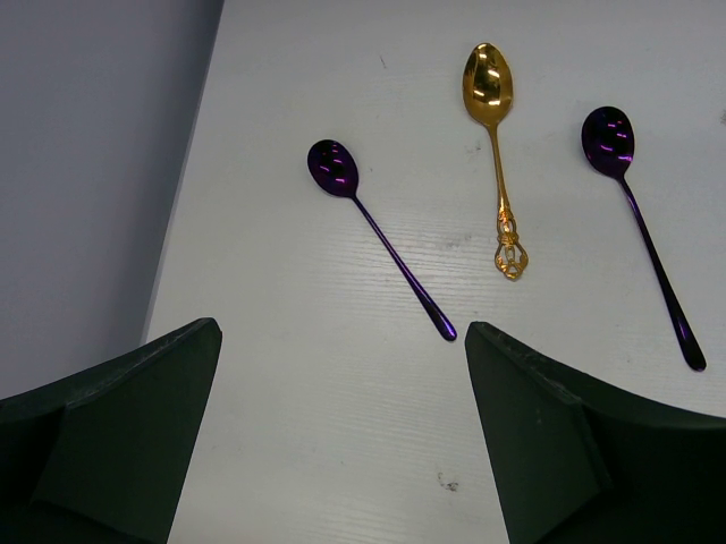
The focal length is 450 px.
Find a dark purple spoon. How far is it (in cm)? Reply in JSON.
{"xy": [331, 164], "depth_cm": 38.6}
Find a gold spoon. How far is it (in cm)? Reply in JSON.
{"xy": [488, 76], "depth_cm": 36.9}
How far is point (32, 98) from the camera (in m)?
0.33
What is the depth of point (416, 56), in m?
0.42
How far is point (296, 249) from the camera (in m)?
0.40
